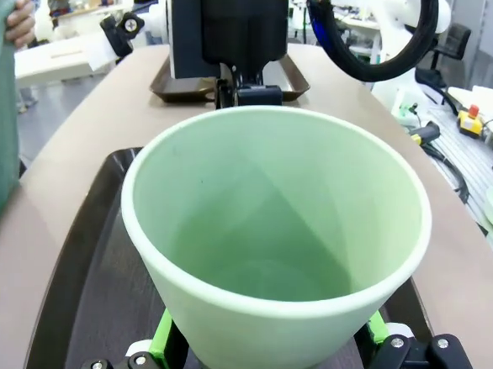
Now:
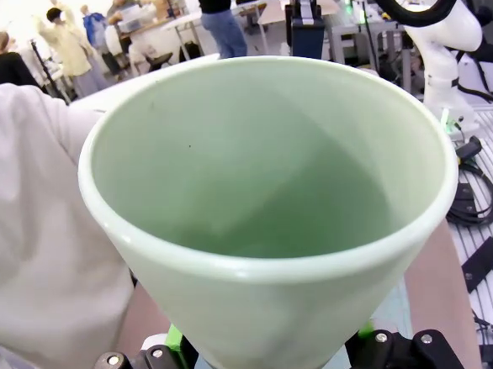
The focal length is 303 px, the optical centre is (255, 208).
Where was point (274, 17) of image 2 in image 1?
hidden
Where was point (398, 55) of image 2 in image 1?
hidden
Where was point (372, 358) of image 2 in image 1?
on the gripper
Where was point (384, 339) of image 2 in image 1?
on the gripper
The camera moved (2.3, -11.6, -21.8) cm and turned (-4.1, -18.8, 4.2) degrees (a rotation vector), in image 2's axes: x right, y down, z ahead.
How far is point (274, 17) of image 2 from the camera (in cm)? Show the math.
Match in image 1: hidden, so can't triangulate
Depth by eye ≈ 193.5 cm
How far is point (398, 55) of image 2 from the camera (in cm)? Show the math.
Match in image 1: hidden, so can't triangulate
Depth by eye ≈ 236.1 cm
